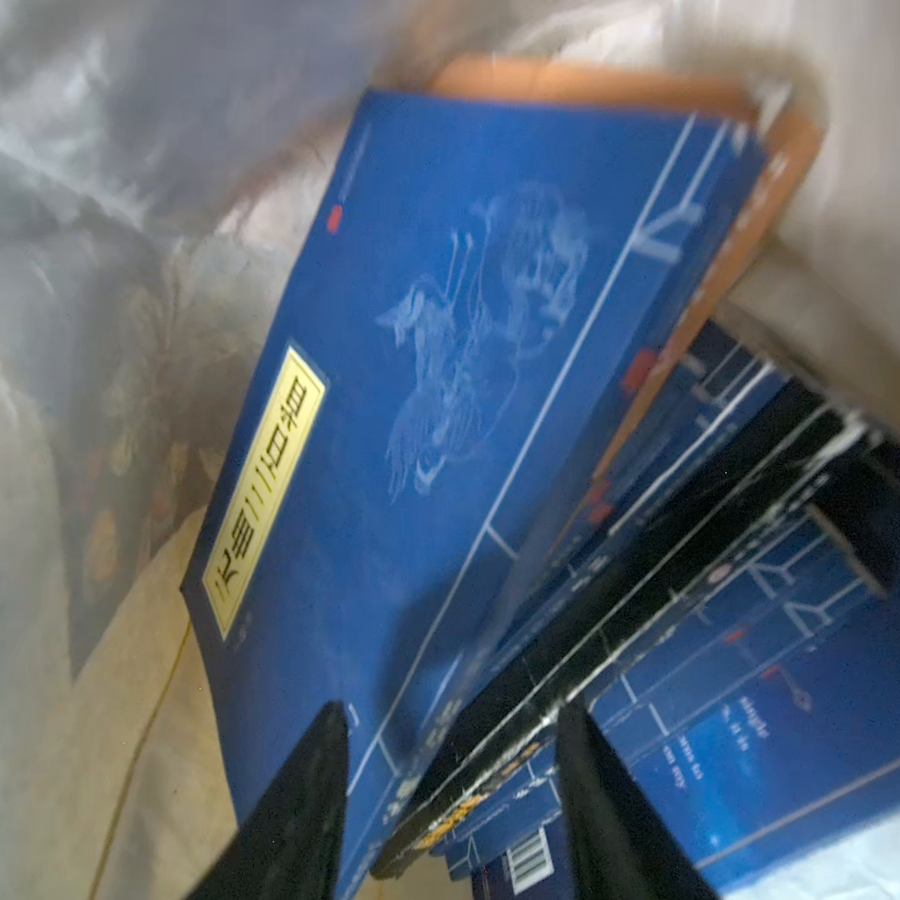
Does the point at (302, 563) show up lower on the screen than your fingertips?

No.

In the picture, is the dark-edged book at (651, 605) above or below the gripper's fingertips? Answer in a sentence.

In the picture, the dark-edged book at (651, 605) is above the gripper's fingertips.

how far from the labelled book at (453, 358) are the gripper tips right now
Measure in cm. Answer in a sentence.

The straight-line distance between the gripper tips and the labelled book at (453, 358) is 7 cm.

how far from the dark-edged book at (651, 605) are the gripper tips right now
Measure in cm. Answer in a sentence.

The straight-line distance between the gripper tips and the dark-edged book at (651, 605) is 7 cm.

